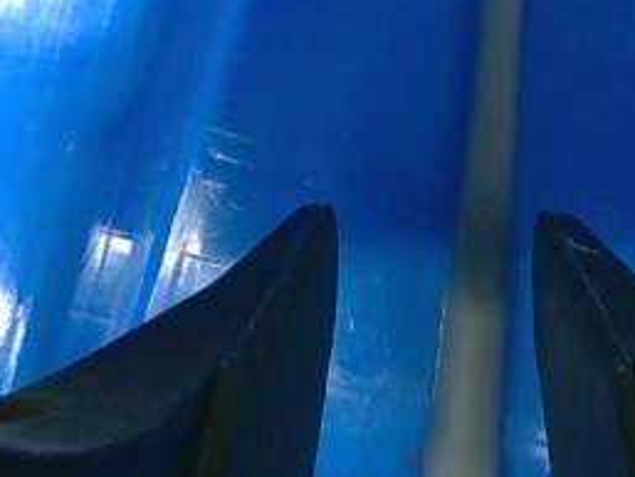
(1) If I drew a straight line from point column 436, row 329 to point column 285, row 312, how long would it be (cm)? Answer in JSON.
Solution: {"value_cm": 7.0}
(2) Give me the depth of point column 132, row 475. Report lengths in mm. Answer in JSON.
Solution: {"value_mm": 58}
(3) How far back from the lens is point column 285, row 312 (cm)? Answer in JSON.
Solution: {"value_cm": 10.6}
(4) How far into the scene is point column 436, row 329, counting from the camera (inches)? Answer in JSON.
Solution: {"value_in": 6.8}
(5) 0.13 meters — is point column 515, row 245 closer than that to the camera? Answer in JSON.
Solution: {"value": false}
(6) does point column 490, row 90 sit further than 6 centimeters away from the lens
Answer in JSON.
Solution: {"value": true}
